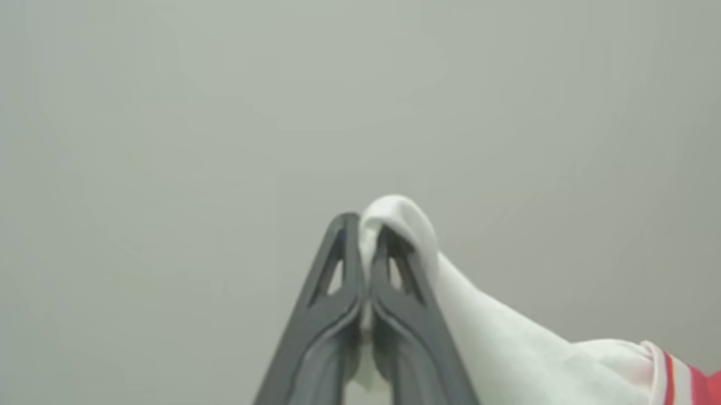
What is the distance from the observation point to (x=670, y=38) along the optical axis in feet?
1.829

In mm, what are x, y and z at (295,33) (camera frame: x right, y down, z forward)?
(-60, -156, 463)

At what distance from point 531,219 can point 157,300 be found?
0.395 metres

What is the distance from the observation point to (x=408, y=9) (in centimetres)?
48.6

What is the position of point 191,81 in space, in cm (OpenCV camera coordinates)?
(-15.3, -11.0, 45.1)

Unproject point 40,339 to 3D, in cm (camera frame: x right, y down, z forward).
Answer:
(-30.2, 13.0, 46.4)

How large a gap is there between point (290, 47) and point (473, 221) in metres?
0.258

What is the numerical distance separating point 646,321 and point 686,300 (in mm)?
57

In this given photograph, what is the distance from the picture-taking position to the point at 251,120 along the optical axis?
47.0cm

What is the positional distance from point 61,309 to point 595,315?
56.0 cm

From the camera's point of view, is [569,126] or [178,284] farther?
[569,126]

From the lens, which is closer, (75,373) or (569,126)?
(75,373)

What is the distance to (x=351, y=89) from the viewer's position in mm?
486

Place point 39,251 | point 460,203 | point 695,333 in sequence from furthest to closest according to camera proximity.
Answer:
point 695,333 > point 460,203 > point 39,251

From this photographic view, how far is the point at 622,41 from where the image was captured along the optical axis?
54.7cm

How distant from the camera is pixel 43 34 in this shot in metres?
0.417

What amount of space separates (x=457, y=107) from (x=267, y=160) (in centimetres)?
20.0

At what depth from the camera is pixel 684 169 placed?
1.920 ft

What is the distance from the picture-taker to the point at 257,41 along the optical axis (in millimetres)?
457

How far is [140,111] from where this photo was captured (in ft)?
1.463

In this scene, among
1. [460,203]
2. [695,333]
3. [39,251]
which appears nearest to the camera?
[39,251]

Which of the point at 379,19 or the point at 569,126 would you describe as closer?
the point at 379,19

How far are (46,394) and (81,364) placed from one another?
0.144 ft
